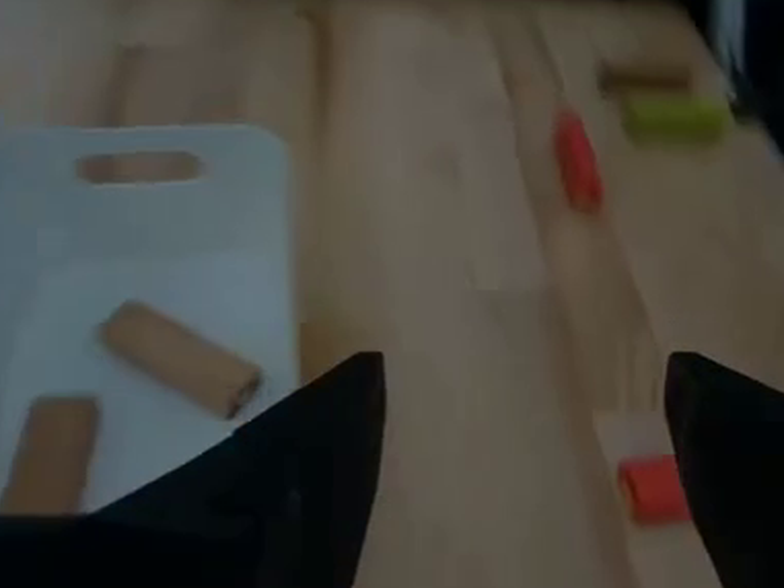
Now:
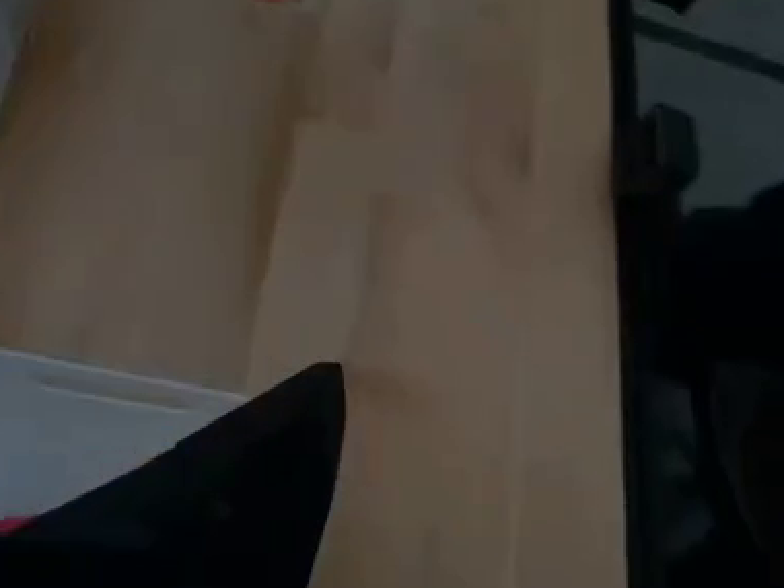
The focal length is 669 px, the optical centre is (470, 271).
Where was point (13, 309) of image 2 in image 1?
out of view
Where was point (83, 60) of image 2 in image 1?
hidden
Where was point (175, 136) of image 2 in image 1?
[489, 472]
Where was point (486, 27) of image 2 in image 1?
[713, 246]
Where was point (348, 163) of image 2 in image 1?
[668, 442]
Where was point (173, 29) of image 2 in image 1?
[436, 349]
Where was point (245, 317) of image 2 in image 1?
out of view
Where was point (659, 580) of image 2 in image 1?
out of view
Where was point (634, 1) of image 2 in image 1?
out of view
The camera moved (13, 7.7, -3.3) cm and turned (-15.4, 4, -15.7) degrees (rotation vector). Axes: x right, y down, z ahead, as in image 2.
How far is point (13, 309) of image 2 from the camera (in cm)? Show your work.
Match in image 1: out of view, so can't triangulate
Depth by eye ≈ 29.8 cm
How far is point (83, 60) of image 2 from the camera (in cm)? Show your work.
Match in image 1: hidden, so can't triangulate
Depth by eye ≈ 35.4 cm
